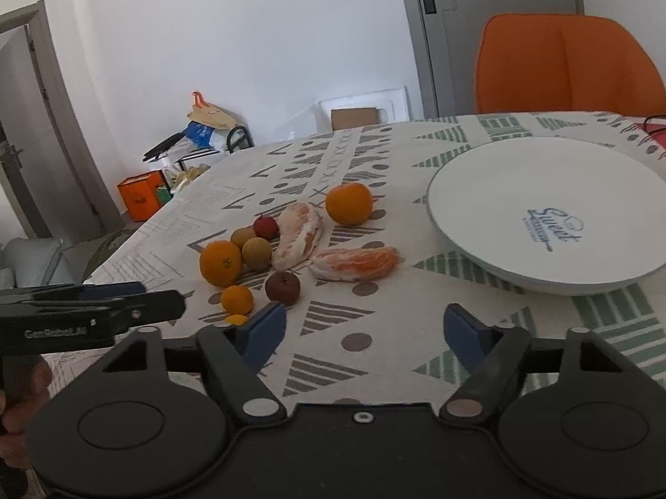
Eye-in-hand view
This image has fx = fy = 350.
Prompt: If the picture loses rows of pixels from its top, does the dark brown round fruit at [282, 286] outlast the small orange fruit at [349, 202]?
Response: Yes

Prompt: Would panning the wrist camera slightly right bring the white plate at [566, 217] nearer the image centre?
Response: Yes

